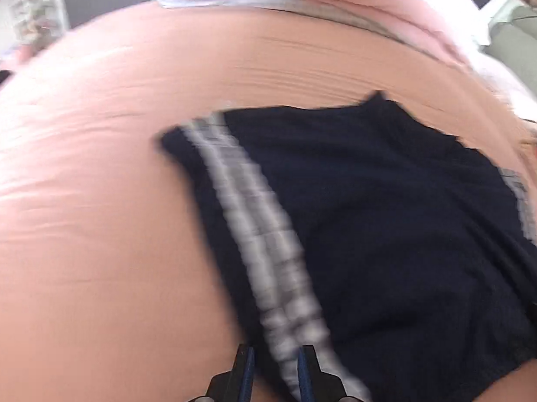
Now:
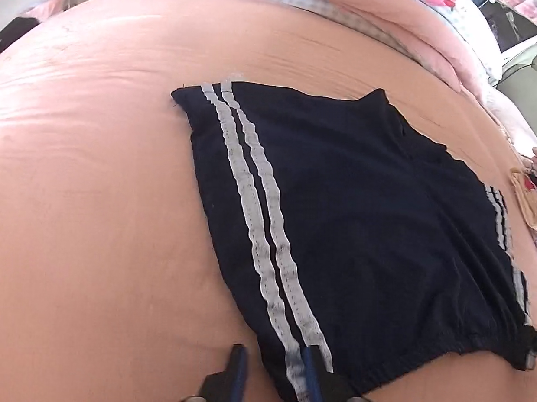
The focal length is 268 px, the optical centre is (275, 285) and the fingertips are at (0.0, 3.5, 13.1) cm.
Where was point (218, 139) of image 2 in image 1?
[212, 191]
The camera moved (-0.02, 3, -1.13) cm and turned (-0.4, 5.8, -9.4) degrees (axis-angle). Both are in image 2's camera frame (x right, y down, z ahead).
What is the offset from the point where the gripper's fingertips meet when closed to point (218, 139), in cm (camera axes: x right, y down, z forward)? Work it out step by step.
Match in image 1: (212, 191)
Lens distortion: too large to triangulate
Depth: about 17.0 cm
Right of the camera: about -4.1 cm
Down from the camera: about -10.6 cm
Offset = (right, down, depth) - fingertips = (-4.1, -10.6, 17.0) - (0.0, 3.5, 13.1) = (-4.1, -14.1, 3.9) cm
Would the fingertips close on that exact spot? no
